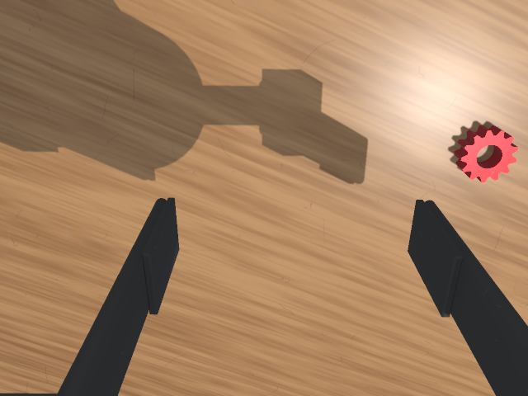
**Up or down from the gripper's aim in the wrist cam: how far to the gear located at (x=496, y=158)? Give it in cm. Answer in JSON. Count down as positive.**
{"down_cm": -1.1}

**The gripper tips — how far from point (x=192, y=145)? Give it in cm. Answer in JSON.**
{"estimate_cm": 6.3}

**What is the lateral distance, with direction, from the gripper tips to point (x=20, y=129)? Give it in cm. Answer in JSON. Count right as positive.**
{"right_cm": -11.7}

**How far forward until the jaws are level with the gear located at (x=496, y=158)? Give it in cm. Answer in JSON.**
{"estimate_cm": 3.8}

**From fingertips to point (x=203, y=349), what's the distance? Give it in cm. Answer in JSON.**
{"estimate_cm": 11.9}

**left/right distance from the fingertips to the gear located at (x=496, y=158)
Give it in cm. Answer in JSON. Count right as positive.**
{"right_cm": 8.7}

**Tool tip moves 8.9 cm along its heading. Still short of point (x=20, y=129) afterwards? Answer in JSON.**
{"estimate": false}

